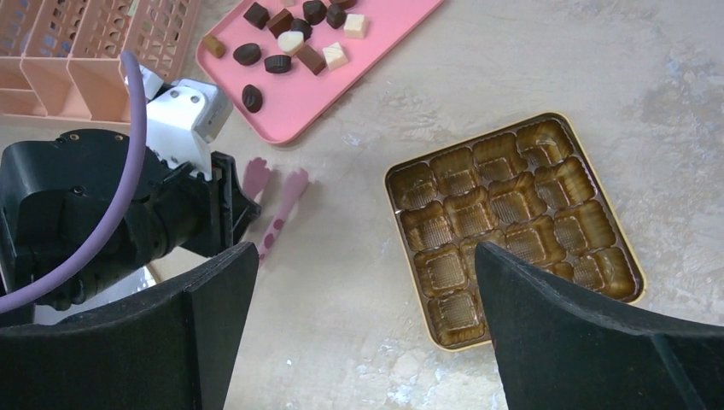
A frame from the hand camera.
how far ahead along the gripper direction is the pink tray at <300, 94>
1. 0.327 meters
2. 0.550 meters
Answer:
1
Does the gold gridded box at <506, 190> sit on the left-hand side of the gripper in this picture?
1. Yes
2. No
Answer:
2
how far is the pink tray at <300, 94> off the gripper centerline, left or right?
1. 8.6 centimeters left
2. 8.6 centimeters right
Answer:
1
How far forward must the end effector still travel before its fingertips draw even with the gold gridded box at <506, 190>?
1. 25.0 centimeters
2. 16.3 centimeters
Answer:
2
